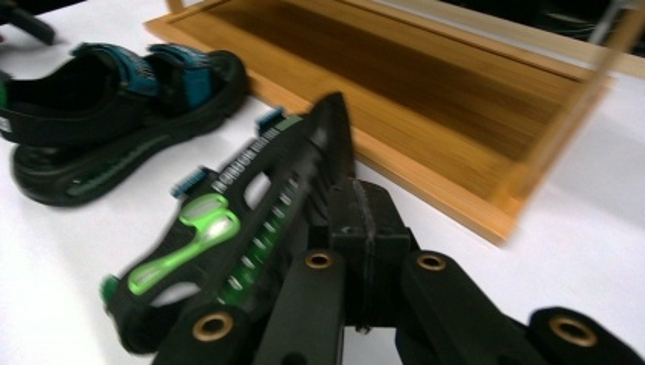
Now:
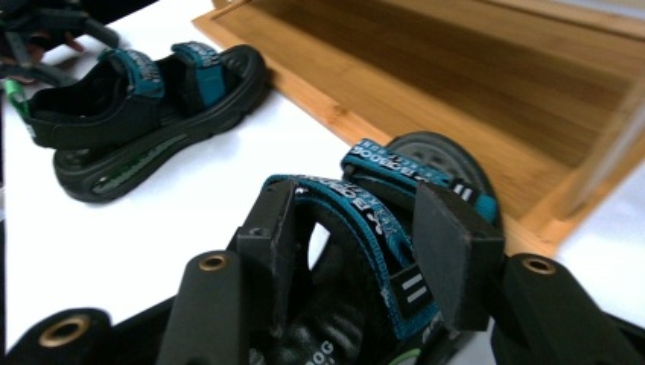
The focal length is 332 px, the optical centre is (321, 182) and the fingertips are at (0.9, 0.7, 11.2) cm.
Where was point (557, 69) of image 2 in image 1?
[492, 87]
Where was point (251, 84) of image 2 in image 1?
[234, 88]
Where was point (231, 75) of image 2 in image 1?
[216, 78]
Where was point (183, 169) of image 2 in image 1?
[166, 170]
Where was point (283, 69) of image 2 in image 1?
[259, 76]
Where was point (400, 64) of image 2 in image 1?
[369, 77]
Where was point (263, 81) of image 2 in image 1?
[243, 86]
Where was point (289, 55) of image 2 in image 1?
[262, 64]
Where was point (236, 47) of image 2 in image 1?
[216, 52]
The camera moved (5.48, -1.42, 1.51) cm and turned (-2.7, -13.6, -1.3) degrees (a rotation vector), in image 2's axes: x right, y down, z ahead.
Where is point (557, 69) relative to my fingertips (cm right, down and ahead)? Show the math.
Match in image 1: (492, 87)
Lens distortion: small
With the camera's turn undone = (492, 87) rotated by (2.7, 13.6, 1.3) degrees = (615, 57)
Shift in x = 615 - 557 = 58 px
Pixels from centre = 615 - 321 = 294 px
Depth = (focal length * move right - pixels from centre * move ahead) / shift = (332 * 5.48 - 294 * 1.51) / 58 = (1819.36 - 443.94) / 58 = 1375.42 / 58 = 23.7 cm
Right of the camera ≈ 17.0 cm
Down from the camera ≈ -8.2 cm
From the fingertips = (right, down, depth) - fingertips = (17.0, -8.2, 23.7) - (0.9, 0.7, 11.2) = (16.1, -8.9, 12.5) cm
Would the fingertips close on that exact spot? no
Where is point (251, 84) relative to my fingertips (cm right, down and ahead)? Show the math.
Match in image 1: (234, 88)
Lens distortion: small
With the camera's turn undone = (234, 88) rotated by (2.7, 13.6, 1.3) degrees = (316, 73)
Shift in x = 316 - 251 = 65 px
Pixels from centre = 316 - 321 = -5 px
Depth = (focal length * move right - pixels from centre * move ahead) / shift = (332 * 5.48 - (-5) * 1.51) / 65 = (1819.36 - (-7.55)) / 65 = 1826.91 / 65 = 28.1 cm
Right of the camera = (x - centre x) * depth / focal length = (251 - 321) * 28.1 / 332 = -5.9 cm
Down from the camera = (y - centre y) * depth / focal length = (84 - 182) * 28.1 / 332 = -8.3 cm
From the fingertips = (right, down, depth) - fingertips = (-5.9, -8.3, 28.1) - (0.9, 0.7, 11.2) = (-6.8, -9.0, 16.9) cm
Would the fingertips close on that exact spot? no
